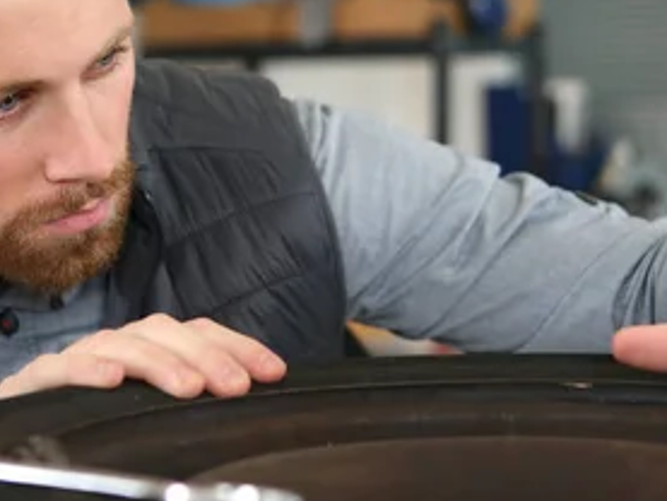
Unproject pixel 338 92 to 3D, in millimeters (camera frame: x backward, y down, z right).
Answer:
(-4408, -401, 12)

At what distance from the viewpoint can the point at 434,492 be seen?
2.56 ft

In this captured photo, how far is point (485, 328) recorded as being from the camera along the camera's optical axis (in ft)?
4.55

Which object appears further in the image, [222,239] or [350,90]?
[350,90]

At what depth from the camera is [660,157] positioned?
4.66m

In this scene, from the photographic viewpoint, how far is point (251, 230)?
1350mm

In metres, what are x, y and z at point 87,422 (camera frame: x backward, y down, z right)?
(-0.82, 0.08, -0.11)

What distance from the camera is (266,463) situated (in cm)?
82

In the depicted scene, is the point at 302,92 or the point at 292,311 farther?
the point at 302,92

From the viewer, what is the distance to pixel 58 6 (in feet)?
3.78

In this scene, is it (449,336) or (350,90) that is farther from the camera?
(350,90)

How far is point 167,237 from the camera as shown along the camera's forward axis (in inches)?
52.0

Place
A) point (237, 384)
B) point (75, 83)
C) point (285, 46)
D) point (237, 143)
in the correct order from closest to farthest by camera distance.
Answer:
point (237, 384) → point (75, 83) → point (237, 143) → point (285, 46)

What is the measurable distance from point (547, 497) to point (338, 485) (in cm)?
9

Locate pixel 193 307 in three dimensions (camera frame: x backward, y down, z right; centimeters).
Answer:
(-132, 4, -11)

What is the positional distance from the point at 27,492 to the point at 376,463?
23cm

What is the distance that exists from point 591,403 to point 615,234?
0.48 metres

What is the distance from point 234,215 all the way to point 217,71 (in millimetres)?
180

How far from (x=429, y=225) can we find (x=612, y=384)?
538 mm

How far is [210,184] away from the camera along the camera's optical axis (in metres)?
1.36

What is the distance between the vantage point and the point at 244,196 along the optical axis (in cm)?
136

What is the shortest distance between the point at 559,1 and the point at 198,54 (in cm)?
130

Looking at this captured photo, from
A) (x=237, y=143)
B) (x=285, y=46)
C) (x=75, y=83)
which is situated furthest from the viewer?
(x=285, y=46)
